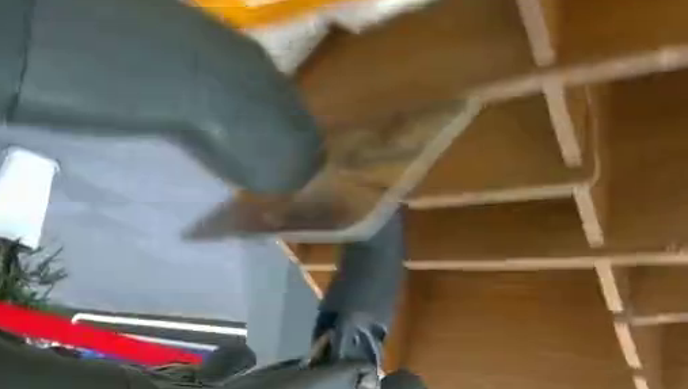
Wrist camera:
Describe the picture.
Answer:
A blurry, tilted view shows a dark grey gripper with a thin brownish flat item in front of a wooden unit with many compartments.
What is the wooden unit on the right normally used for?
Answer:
It is normally used for storing or displaying things.
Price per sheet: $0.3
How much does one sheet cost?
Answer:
One sheet costs $0.3.
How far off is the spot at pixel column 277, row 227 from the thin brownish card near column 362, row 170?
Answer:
2.4 cm
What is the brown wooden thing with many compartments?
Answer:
Shelf
